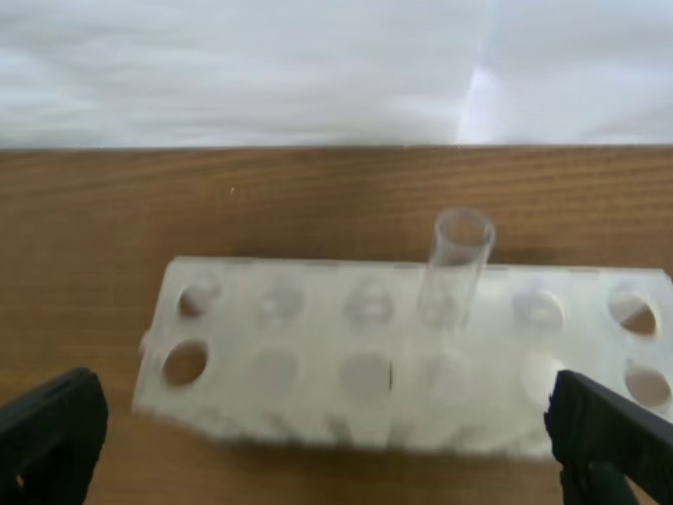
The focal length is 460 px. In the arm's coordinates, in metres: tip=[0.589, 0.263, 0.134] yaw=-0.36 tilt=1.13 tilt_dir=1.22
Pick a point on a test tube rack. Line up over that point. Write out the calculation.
Test tube rack: at (297, 378)
Spot straight below the gripper: (344, 435)
Offset right in the image ≈ -0.015 m
Offset up in the image ≈ 0.018 m
Image right, in the arm's axes = (cos(yaw), sin(yaw)) = (cos(-0.36), sin(-0.36)) = (0.936, -0.352)
Image up, in the arm's axes = (-sin(yaw), cos(yaw)) = (0.352, 0.936)
Move = offset right × image right + offset up × image up = -0.015 × (0.936, -0.352) + 0.018 × (0.352, 0.936) = (-0.008, 0.022) m
New position = tip + move = (0.589, 0.263) + (-0.008, 0.022) = (0.581, 0.285) m
Length of the move = √((-0.008)² + 0.022²) = 0.023 m
Already lined up (within 0.02 m)? 0.023 ≥ 0.02, so no
